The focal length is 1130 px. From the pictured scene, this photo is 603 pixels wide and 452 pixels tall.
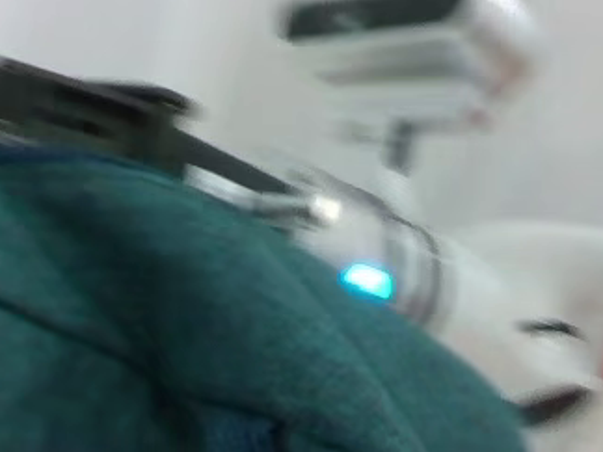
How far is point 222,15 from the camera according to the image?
1.261 metres

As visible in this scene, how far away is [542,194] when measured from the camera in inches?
52.86

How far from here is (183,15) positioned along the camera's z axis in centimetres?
115.2

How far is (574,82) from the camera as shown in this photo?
4.352ft

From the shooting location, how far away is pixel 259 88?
1323 millimetres

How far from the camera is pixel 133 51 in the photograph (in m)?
1.062

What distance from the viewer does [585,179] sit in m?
1.337

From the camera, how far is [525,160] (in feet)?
4.393

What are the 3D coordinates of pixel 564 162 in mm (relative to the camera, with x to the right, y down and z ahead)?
(303, -72, 1337)

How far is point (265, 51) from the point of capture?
1.319 metres
